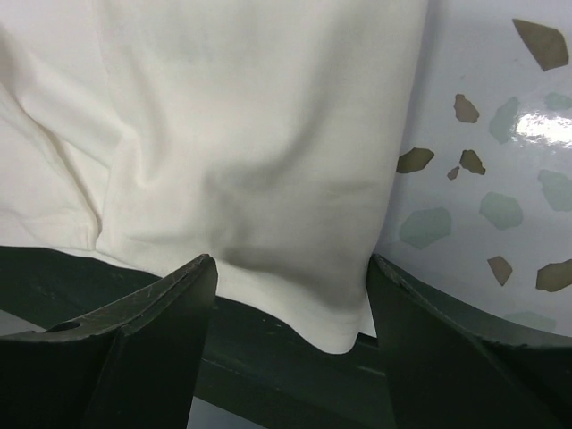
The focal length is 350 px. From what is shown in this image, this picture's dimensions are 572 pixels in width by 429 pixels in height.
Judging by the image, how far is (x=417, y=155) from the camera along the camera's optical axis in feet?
0.400

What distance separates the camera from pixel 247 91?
0.415 feet

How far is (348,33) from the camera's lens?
10.3 cm

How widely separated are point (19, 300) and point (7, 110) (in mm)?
184

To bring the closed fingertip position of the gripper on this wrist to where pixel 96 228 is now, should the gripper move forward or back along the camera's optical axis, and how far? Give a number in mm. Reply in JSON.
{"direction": "forward", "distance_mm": 50}

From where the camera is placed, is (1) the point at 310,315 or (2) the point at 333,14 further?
(1) the point at 310,315

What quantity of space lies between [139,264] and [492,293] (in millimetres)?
157

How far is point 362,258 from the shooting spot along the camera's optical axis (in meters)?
0.142

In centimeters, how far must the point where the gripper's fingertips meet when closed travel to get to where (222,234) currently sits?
3.1

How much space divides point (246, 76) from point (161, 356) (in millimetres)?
94

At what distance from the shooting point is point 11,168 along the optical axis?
0.672 feet

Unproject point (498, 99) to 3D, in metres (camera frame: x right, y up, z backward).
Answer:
(0.062, 0.036, -0.105)

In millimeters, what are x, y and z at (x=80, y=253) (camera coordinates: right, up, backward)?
(-130, -20, -214)

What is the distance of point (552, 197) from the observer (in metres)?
0.113

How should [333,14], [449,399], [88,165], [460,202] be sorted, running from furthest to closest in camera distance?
[88,165], [460,202], [333,14], [449,399]

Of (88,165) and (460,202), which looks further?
(88,165)

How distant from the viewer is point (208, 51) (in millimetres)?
125

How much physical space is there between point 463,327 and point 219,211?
0.101 meters

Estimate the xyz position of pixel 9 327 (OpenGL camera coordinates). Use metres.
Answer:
(-0.256, -0.097, -0.313)

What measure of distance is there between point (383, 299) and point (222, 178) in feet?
0.246

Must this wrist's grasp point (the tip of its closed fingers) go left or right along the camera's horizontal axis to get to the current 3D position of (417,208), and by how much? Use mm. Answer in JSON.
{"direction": "right", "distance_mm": 48}

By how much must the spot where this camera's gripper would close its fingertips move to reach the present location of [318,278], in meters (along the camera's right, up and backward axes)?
(0.012, -0.007, -0.002)

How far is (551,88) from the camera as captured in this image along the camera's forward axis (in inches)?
3.89

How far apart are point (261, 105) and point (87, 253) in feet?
0.508

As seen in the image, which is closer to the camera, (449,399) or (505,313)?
(449,399)

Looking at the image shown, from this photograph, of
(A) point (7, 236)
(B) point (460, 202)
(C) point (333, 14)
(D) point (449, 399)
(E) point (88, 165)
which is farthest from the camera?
(A) point (7, 236)

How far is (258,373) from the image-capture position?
0.214 meters
